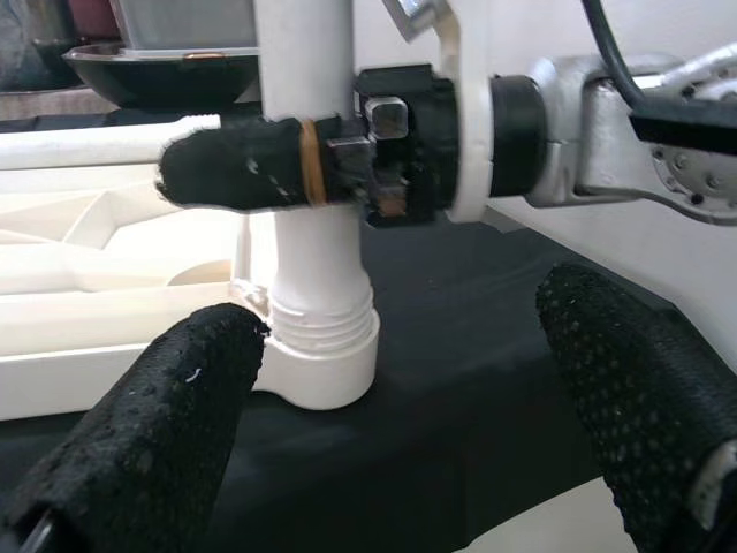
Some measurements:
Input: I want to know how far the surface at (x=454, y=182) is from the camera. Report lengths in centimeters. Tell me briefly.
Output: 16.1 centimetres from the camera.
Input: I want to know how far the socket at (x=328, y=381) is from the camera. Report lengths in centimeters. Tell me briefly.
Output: 22.0 centimetres from the camera.
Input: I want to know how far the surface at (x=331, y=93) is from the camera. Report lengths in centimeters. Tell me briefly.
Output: 16.6 centimetres from the camera.
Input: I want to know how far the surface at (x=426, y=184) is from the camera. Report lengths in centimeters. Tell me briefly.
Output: 16.0 centimetres from the camera.
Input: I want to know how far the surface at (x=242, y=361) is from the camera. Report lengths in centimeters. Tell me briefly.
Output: 8.8 centimetres from the camera.
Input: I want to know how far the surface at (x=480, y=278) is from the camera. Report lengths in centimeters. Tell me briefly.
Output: 35.0 centimetres from the camera.
